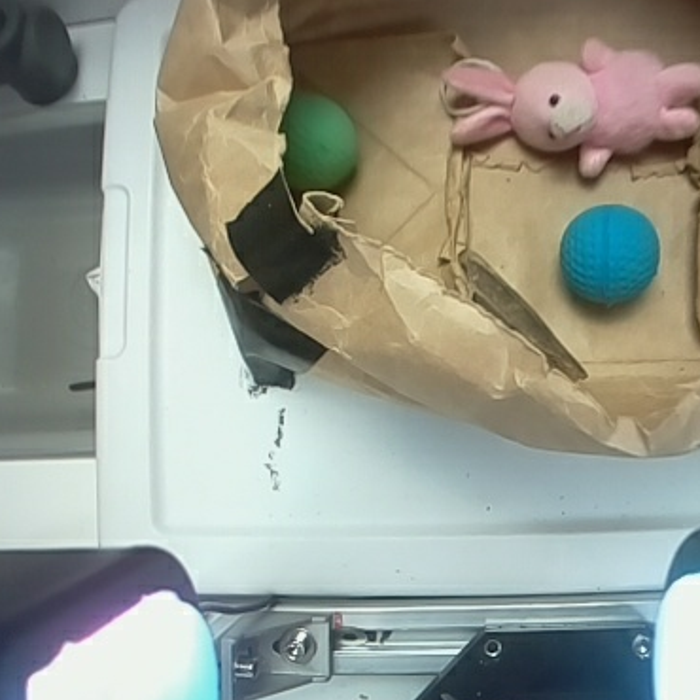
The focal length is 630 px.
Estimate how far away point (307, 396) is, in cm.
27.7
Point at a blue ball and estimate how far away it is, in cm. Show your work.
Pixel: (612, 243)
Endpoints: (610, 205), (610, 305)
Apparent size = 305 - 205 = 100 px
Real size ≈ 3.9 cm
Distance = focal length · real size / apparent size = 630 · 3.9 / 100 = 24.6 cm
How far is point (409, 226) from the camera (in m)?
0.27
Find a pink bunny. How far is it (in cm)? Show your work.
Pixel: (612, 103)
Endpoints: (445, 73), (694, 133)
Apparent size = √((694 - 445)² + (133 - 73)²) = 256 px
Real size ≈ 10.6 cm
Distance = focal length · real size / apparent size = 630 · 10.6 / 256 = 26.1 cm
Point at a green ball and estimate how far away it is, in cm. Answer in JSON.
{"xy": [320, 131], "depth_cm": 25.9}
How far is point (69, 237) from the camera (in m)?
0.33
